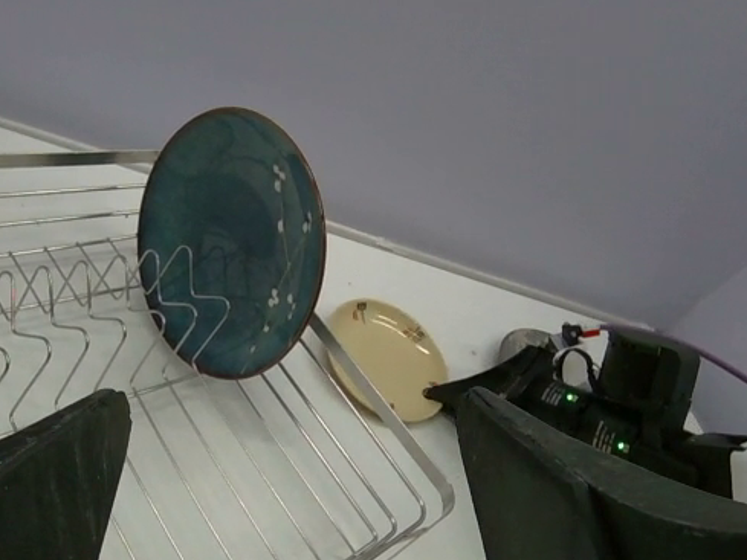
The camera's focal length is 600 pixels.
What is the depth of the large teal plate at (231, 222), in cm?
46.3
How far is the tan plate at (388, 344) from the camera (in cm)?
66.1
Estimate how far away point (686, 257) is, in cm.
90.2
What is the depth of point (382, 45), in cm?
63.8
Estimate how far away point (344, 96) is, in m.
0.68
